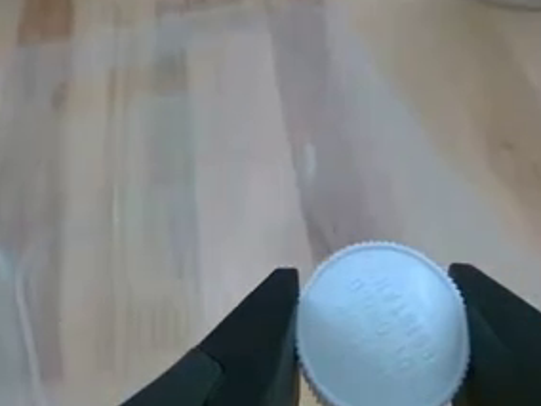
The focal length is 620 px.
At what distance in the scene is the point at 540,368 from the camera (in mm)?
66

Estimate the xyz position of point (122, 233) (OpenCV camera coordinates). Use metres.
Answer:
(-0.059, 0.012, 0.251)

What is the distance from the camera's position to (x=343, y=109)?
0.30m

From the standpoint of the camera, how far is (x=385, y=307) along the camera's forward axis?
0.280 feet

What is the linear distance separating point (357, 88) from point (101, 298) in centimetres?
15.9

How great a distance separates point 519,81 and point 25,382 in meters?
0.27

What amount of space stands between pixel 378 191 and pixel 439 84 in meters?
0.08

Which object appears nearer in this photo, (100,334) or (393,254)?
(393,254)

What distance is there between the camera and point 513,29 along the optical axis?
0.34m

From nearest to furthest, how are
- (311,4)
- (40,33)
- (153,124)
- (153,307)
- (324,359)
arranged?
1. (324,359)
2. (153,307)
3. (153,124)
4. (40,33)
5. (311,4)

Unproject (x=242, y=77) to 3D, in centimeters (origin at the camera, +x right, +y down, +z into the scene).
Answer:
(-1.4, -6.3, 30.9)

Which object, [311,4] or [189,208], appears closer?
[189,208]

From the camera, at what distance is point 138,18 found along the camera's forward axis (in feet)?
1.09

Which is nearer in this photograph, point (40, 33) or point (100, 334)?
point (100, 334)

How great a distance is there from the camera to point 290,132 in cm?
28.7

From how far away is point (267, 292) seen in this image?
0.308ft

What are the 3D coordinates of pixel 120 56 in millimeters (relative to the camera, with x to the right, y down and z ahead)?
(-76, -75, 313)

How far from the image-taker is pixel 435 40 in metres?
0.33

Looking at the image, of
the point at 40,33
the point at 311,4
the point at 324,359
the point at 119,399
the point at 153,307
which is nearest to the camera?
the point at 324,359

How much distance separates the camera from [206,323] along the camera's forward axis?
9.01 inches

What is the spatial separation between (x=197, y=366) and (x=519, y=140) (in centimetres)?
26.0

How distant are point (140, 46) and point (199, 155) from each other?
8.2 cm

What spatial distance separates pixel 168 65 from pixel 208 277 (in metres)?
0.12
